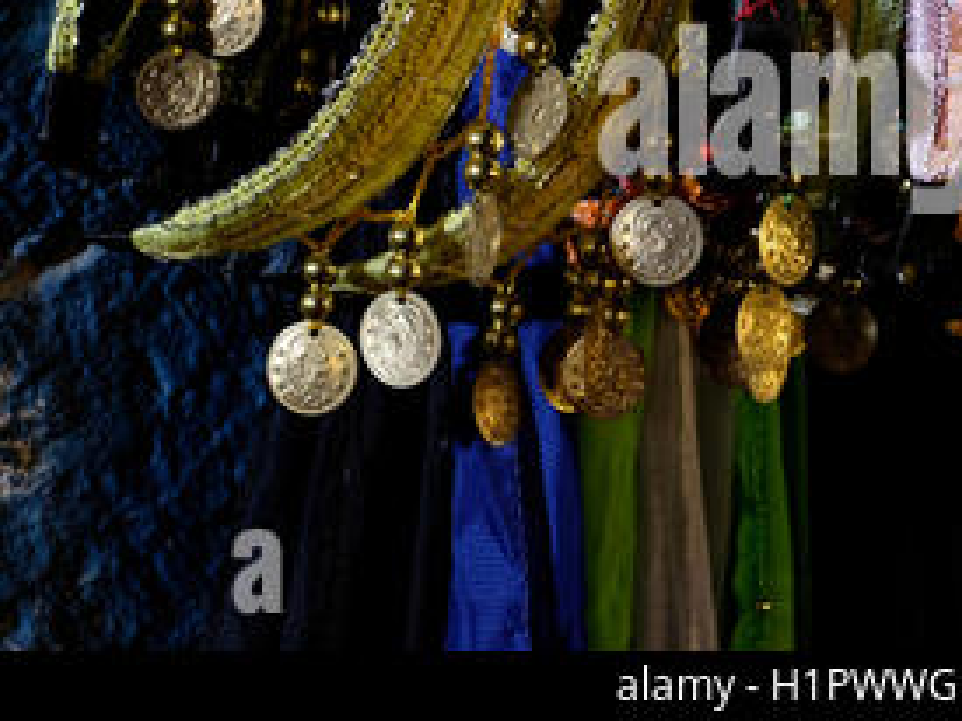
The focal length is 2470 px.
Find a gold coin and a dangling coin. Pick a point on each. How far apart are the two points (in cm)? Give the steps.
Gold coin: pixel (603, 372), depth: about 63.6 cm
Dangling coin: pixel (655, 239), depth: about 60.6 cm
Difference in the image plane: about 3.8 cm
Depth difference = 63.6 - 60.6 = 3.0 cm
Straight-line distance = sqrt(difference in the image plane^2 + depth difference^2) = sqrt(3.8^2 + 3.0^2) = 4.8 cm
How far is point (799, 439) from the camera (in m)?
0.79
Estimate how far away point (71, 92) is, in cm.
57.9
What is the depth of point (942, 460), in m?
0.81
